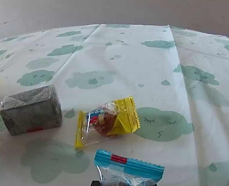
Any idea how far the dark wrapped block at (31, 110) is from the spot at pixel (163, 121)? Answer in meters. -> 0.125
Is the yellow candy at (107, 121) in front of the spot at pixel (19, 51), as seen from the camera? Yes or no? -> yes
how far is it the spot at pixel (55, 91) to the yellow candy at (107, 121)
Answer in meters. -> 0.061
